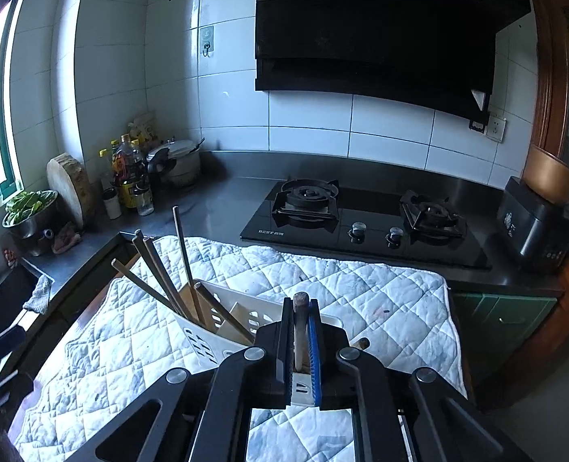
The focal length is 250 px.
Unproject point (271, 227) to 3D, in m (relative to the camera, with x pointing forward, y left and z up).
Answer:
(0.712, 0.038, 0.010)

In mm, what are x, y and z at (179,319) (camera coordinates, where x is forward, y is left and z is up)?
(256, 122, -100)

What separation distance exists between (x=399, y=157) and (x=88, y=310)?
1120 mm

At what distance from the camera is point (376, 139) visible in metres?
0.882

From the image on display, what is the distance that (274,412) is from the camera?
0.893 ft

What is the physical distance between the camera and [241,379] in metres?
0.066

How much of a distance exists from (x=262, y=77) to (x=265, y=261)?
2.270ft

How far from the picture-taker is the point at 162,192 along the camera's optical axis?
0.949 meters

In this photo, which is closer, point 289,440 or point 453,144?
point 289,440

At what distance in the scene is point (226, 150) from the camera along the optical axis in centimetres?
103.4

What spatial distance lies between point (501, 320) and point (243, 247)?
81.4cm

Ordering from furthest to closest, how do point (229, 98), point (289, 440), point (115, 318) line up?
point (229, 98) → point (115, 318) → point (289, 440)

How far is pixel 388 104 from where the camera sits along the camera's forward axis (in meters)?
0.794

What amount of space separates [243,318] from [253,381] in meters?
0.235

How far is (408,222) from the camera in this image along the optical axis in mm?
739

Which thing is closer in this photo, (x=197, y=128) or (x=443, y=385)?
(x=443, y=385)

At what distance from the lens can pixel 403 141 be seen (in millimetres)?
854
